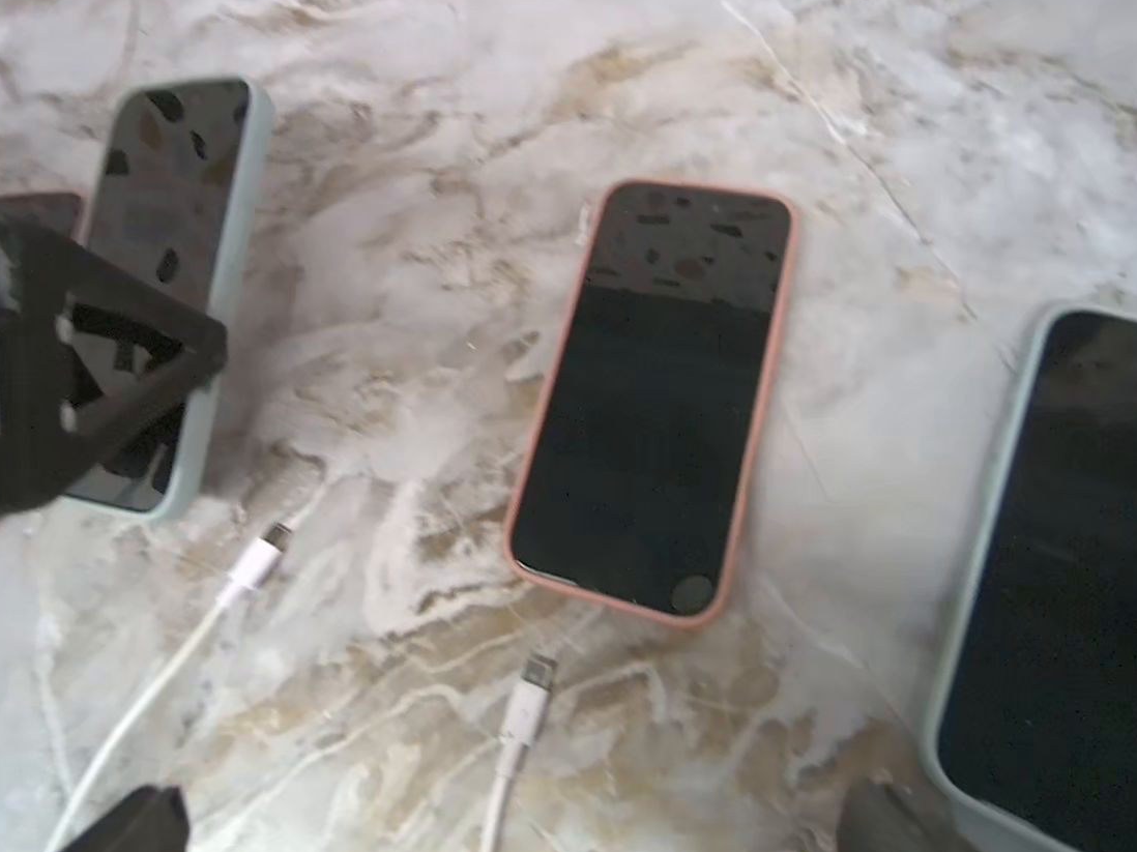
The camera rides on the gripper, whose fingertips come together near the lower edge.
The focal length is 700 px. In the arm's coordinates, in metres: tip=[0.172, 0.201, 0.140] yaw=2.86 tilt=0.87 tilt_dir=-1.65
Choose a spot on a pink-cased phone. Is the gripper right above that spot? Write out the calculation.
Pink-cased phone: at (658, 400)
Where the gripper would land: (621, 772)
Gap right in the picture ≈ 0.017 m
Gap up in the picture ≈ 0.109 m
Picture right, in the arm's axes = (cos(yaw), sin(yaw)) = (cos(2.86), sin(2.86)) = (-0.961, 0.278)
Picture up, in the arm's axes = (-sin(yaw), cos(yaw)) = (-0.278, -0.961)
Move = gap right * picture right + gap up * picture up = 0.017 * (-0.961, 0.278) + 0.109 * (-0.278, -0.961) = (-0.047, -0.100) m
New position = tip + move = (0.172, 0.201) + (-0.047, -0.100) = (0.125, 0.101) m
Distance to move = sqrt((-0.047)^2 + (-0.100)^2) = 0.110 m
Lined up (within 0.02 m)? 0.110 >= 0.02, so no
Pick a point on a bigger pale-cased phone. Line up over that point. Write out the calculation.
Bigger pale-cased phone: at (1136, 601)
Where the gripper would land: (621, 772)
Gap right in the picture ≈ 0.143 m
Gap up in the picture ≈ 0.042 m
Picture right, in the arm's axes = (cos(yaw), sin(yaw)) = (cos(2.86), sin(2.86)) = (-0.961, 0.278)
Picture up, in the arm's axes = (-sin(yaw), cos(yaw)) = (-0.278, -0.961)
Move = gap right * picture right + gap up * picture up = 0.143 * (-0.961, 0.278) + 0.042 * (-0.278, -0.961) = (-0.149, -0.001) m
New position = tip + move = (0.172, 0.201) + (-0.149, -0.001) = (0.023, 0.200) m
Distance to move = sqrt((-0.149)^2 + (-0.001)^2) = 0.149 m
Lined up already (within 0.02 m)? 0.149 >= 0.02, so no
